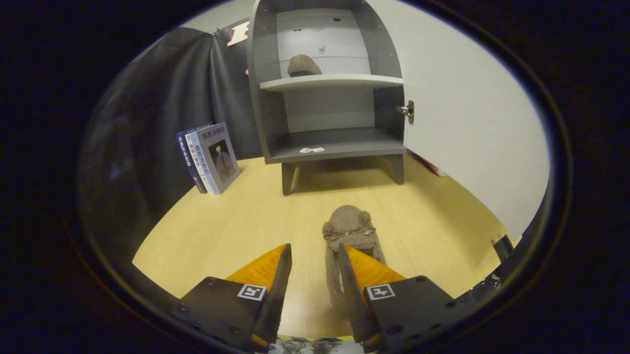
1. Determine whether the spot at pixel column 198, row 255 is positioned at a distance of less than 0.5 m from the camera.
Yes
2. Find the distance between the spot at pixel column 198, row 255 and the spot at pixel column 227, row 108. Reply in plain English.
The vector from the spot at pixel column 198, row 255 to the spot at pixel column 227, row 108 has a length of 0.823 m.
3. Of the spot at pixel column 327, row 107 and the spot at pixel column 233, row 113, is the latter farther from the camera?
Yes
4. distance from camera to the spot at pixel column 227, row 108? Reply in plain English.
In camera coordinates, the spot at pixel column 227, row 108 has a depth of 0.687 m.
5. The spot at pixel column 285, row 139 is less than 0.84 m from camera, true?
Yes
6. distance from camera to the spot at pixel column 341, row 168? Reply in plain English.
The spot at pixel column 341, row 168 lies at roughly 0.569 m from the camera.
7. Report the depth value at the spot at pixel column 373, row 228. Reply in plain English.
The picture puts the spot at pixel column 373, row 228 at a depth of 0.209 m.
